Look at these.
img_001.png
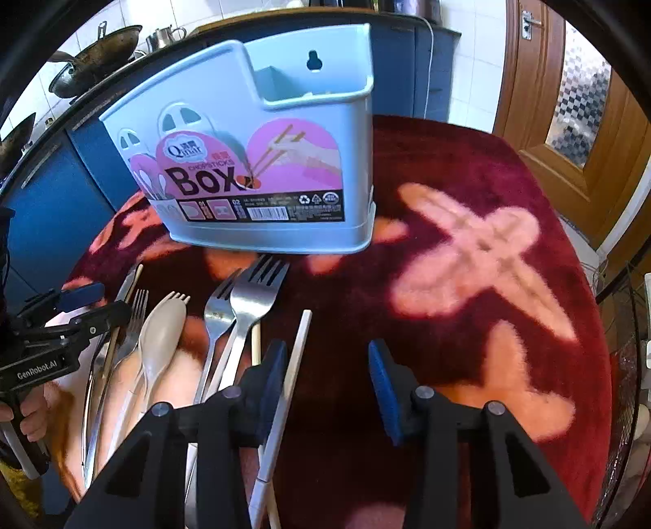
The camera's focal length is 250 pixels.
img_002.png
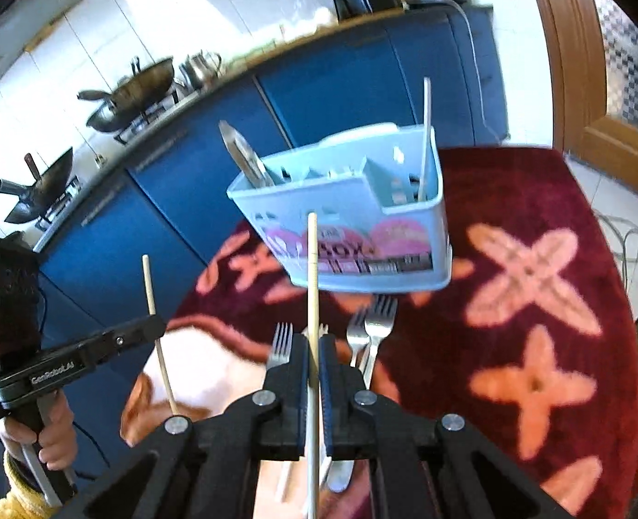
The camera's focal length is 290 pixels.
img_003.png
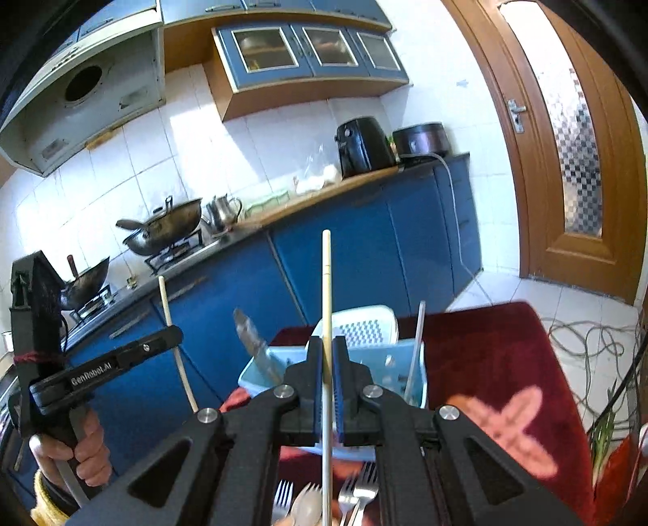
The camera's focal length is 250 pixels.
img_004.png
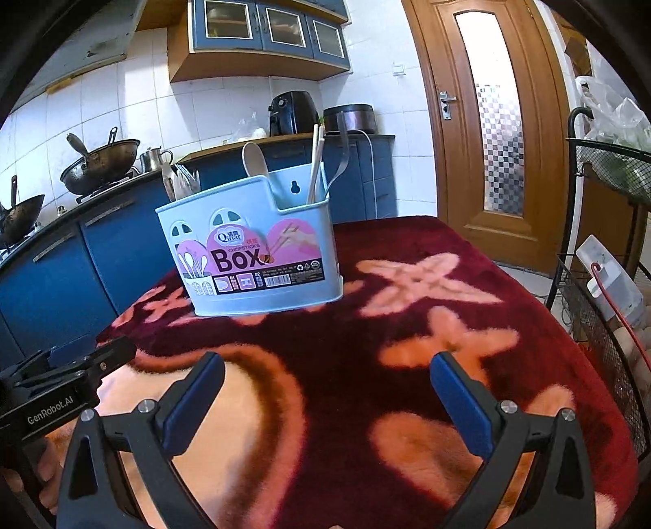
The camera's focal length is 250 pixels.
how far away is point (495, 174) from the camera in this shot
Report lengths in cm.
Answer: 107.6 centimeters
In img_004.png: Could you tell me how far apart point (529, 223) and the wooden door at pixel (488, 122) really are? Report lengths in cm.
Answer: 61.3 centimeters
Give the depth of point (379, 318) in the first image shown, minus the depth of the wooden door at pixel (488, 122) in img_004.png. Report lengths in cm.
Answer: -80.7 centimeters
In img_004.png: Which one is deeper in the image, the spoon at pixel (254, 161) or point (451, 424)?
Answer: The spoon at pixel (254, 161)
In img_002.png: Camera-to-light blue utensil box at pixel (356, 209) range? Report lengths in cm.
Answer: 21.7 centimeters
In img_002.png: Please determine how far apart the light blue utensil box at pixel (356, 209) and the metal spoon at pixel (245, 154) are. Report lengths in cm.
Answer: 14.3 centimeters
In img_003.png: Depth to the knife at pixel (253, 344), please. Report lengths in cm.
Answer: 28.1 centimeters
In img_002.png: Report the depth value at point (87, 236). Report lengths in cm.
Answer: 53.6 centimeters
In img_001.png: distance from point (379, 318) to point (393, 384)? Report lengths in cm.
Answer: 5.4 centimeters
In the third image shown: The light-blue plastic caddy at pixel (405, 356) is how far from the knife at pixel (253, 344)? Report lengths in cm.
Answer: 17.2 centimeters
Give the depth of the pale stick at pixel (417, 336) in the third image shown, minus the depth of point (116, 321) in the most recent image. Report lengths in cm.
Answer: -8.3 centimeters
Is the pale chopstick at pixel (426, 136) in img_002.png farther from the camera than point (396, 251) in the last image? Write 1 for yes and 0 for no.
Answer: 0
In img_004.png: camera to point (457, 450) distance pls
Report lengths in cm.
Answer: 9.8 centimeters
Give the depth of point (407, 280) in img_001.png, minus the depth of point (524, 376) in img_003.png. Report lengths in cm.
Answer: -9.6 centimeters
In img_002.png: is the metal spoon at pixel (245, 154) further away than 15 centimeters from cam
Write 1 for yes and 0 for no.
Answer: 1
